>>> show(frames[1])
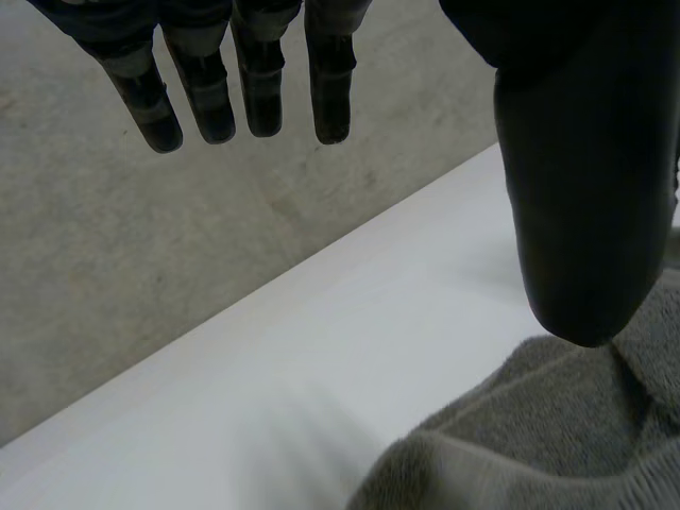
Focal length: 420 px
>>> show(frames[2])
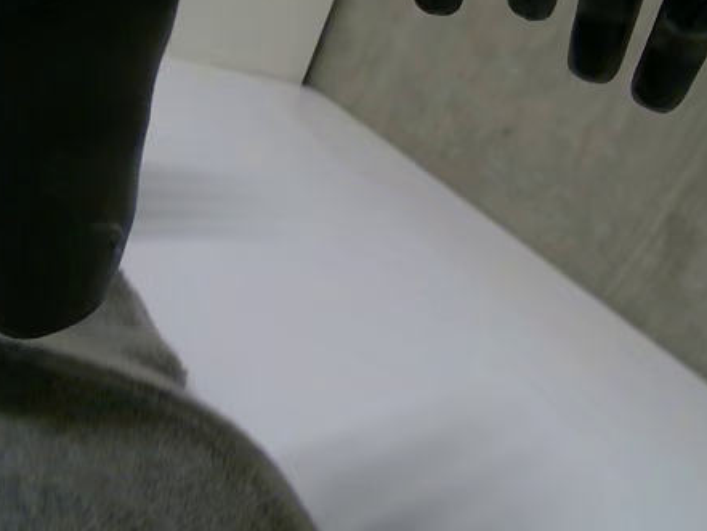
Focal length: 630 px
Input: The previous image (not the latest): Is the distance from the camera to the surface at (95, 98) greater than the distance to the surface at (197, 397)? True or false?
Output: true
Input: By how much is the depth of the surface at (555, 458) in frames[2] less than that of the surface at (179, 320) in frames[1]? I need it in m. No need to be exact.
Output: 0.29
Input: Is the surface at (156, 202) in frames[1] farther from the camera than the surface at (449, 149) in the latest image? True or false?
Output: false
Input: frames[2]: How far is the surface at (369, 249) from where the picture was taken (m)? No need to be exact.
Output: 0.55
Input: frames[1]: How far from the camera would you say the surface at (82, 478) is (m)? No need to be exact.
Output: 0.44
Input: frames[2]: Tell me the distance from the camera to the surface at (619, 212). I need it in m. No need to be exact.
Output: 0.65
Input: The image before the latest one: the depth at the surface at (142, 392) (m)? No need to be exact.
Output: 0.56
